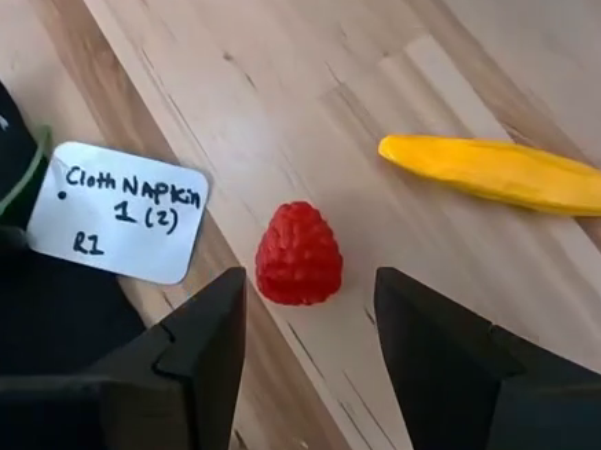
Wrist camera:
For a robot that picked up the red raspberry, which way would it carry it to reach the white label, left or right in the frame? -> left
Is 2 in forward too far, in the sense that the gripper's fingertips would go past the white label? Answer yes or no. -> yes
